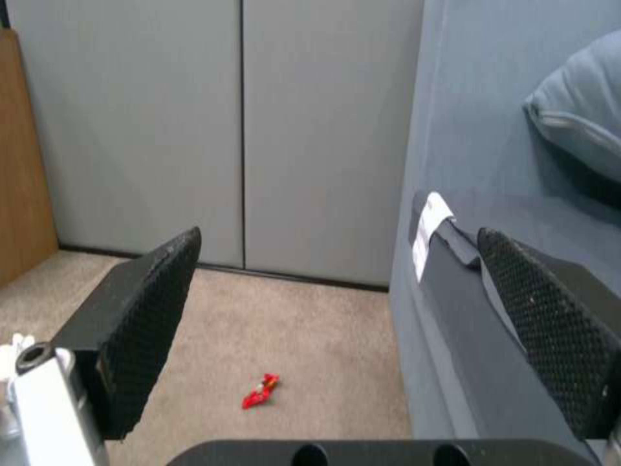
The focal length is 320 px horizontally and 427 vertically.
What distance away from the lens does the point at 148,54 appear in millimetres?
737

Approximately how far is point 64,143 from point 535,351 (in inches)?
42.48

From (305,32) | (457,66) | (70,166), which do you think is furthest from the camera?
(70,166)

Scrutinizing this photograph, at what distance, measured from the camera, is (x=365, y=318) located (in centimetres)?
79.3

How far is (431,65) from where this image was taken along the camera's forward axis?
0.567 metres

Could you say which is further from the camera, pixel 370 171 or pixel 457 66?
pixel 370 171

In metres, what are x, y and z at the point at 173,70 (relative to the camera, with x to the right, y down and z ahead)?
(-0.324, -0.290, 0.741)

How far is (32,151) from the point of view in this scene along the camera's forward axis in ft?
2.713

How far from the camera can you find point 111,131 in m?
0.817

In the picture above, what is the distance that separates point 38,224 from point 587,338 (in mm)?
1130

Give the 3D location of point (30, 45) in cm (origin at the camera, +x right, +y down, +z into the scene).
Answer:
(-69.8, -35.0, 77.6)

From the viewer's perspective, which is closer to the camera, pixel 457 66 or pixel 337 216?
pixel 457 66

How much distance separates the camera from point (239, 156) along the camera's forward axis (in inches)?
31.09

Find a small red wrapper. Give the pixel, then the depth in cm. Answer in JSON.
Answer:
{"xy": [261, 390], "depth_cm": 57.7}

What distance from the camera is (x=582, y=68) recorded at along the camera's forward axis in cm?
43.6

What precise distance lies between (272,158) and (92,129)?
1.606 ft

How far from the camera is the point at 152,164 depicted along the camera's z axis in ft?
2.730

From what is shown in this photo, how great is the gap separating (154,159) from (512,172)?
81.7cm
